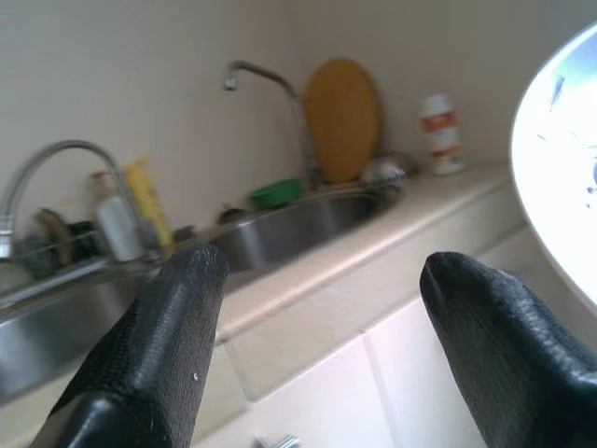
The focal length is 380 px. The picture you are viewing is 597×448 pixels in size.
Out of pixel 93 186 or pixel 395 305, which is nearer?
pixel 395 305

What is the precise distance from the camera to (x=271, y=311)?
1.090 feet

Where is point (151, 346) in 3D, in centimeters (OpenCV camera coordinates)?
(-2.4, 2.0, 6.0)

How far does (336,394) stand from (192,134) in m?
0.682

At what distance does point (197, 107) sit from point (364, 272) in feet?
2.167

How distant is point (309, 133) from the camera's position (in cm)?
97.6

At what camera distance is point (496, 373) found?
2.65 inches

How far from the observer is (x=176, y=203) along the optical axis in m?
0.860

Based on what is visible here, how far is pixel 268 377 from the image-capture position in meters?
0.335

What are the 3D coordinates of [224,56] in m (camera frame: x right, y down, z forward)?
(-0.180, -0.396, 0.897)

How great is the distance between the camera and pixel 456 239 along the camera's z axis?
43.9 centimetres

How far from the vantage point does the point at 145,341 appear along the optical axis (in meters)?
0.061

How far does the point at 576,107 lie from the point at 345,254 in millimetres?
232

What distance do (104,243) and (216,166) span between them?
0.297m

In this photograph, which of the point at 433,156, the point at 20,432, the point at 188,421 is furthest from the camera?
the point at 433,156

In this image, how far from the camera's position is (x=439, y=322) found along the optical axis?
0.091m

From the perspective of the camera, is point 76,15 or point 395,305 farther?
point 76,15

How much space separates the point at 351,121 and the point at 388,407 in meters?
0.624

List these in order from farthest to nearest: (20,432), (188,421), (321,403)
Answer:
(321,403)
(20,432)
(188,421)

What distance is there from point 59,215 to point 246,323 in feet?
2.072

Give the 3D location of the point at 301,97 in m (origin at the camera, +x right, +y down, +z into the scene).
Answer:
(0.003, -0.333, 1.003)

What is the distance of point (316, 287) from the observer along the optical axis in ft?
1.156

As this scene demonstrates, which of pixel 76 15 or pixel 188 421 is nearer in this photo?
pixel 188 421
